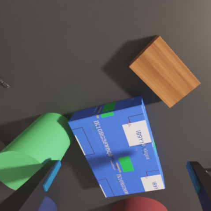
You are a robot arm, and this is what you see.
How far in the gripper's pointing direction does the box at pixel (119, 146) lie beyond the fingertips?
3 centimetres
